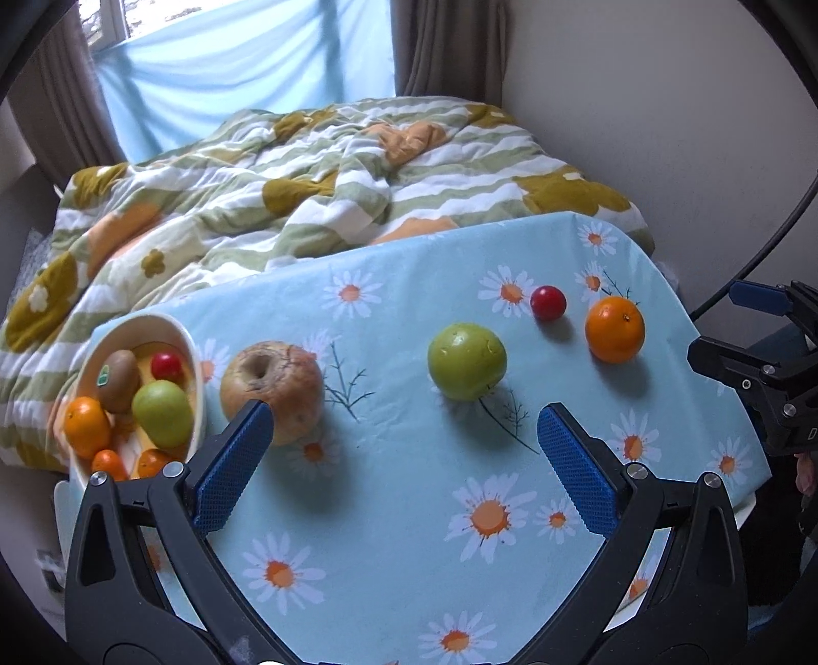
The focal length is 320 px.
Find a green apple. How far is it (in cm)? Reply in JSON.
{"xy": [466, 361], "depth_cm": 19.3}
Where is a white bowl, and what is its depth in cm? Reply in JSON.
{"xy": [188, 345], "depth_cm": 20.9}
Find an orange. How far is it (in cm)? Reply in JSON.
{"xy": [614, 331], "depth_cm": 21.1}
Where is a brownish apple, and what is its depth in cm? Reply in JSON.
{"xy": [273, 388], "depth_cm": 16.7}
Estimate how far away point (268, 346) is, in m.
0.192
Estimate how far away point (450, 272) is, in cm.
29.4
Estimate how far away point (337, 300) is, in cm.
27.7
